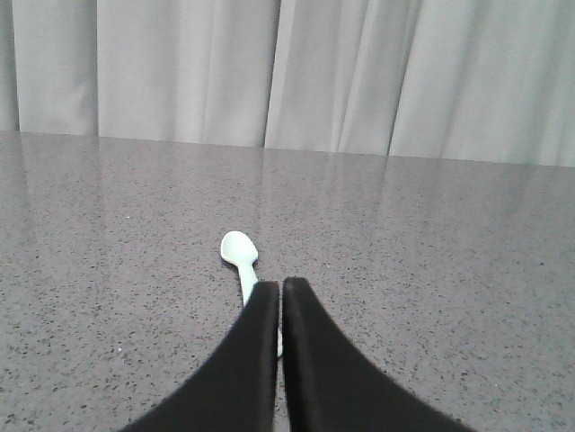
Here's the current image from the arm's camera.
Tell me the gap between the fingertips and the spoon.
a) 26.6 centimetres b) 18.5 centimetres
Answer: a
